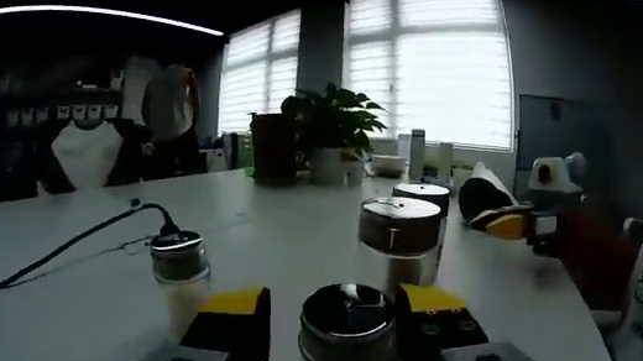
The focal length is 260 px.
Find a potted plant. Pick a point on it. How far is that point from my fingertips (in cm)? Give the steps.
Where the fingertips would meet: pixel (329, 273), depth ≈ 12.4 cm
Potted plant: pixel (333, 121), depth ≈ 91.3 cm
Ahead = object depth - fingertip depth = 91.3 - 12.4 = 78.9 cm
Right of the fingertips ≈ -0.1 cm
Down from the fingertips ≈ -23.5 cm
Straight-line distance = sqrt(ahead^2 + right^2 + down^2) = sqrt(78.9^2 + (-0.1)^2 + (-23.5)^2) = 82.3 cm
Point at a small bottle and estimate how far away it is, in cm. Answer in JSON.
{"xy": [418, 134], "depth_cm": 110.4}
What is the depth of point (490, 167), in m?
2.016
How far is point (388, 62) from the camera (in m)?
2.478
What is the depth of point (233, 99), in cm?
384.3
